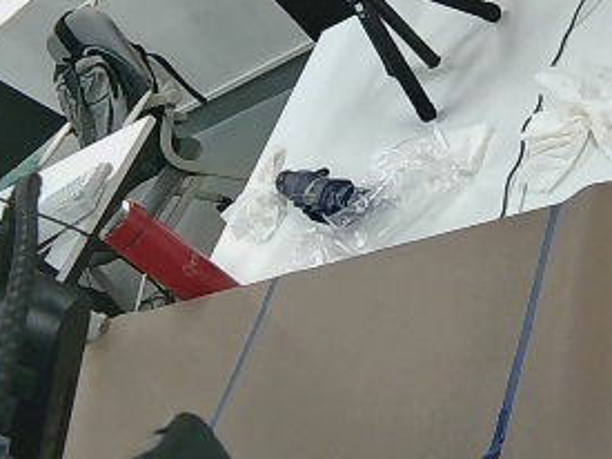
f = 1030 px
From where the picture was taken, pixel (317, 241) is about 1.373 metres away.
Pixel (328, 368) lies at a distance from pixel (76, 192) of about 1.337 metres.
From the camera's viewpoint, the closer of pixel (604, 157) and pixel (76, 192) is pixel (604, 157).
